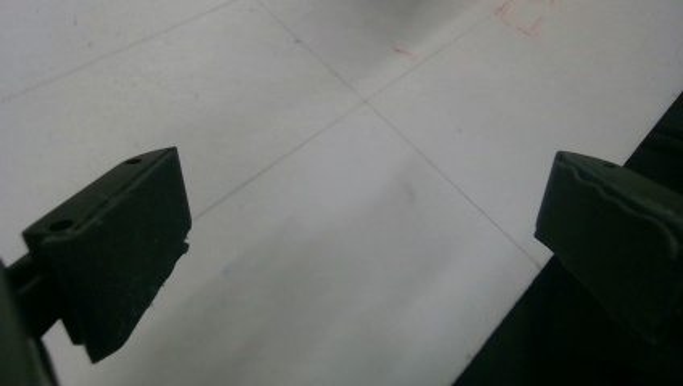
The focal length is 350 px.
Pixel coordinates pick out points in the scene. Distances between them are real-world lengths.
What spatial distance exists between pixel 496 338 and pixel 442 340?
0.86 inches

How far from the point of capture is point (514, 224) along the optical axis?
0.153 metres

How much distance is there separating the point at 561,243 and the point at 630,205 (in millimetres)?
16

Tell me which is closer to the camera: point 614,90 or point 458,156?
point 458,156

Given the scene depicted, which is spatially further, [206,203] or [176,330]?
[206,203]

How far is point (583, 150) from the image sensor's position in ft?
0.582

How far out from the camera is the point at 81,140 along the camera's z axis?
0.463 feet

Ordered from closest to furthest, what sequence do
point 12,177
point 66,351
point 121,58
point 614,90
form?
point 66,351, point 12,177, point 121,58, point 614,90

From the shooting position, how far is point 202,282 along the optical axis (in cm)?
12.4

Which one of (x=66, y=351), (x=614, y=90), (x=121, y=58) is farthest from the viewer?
(x=614, y=90)

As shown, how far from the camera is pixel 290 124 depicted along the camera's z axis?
15.8cm

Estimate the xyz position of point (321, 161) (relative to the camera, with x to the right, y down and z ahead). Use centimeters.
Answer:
(-0.9, -1.4, 15.2)

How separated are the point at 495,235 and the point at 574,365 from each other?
5.5 cm

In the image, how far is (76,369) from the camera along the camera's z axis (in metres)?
0.108

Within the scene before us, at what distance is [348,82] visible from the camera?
0.570 feet

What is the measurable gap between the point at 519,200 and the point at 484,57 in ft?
0.288

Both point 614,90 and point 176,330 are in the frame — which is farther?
point 614,90

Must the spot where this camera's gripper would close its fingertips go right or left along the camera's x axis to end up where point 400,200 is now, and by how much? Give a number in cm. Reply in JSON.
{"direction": "right", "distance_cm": 2.0}

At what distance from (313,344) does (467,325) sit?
0.192 feet

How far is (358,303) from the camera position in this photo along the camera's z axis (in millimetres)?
129

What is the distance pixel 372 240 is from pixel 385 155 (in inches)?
1.62

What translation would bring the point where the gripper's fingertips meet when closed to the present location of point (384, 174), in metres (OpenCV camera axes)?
(0.014, -0.004, 0.046)

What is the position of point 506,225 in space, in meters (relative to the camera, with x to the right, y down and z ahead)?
(0.072, 0.014, 0.152)

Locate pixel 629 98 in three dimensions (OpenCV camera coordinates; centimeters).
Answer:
(16.4, -5.4, 19.8)

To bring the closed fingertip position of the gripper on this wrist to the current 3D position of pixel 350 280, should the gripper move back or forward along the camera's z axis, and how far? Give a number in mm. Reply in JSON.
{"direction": "forward", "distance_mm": 24}

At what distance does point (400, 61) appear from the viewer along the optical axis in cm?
18.5

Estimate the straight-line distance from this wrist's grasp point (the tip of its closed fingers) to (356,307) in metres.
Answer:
0.051
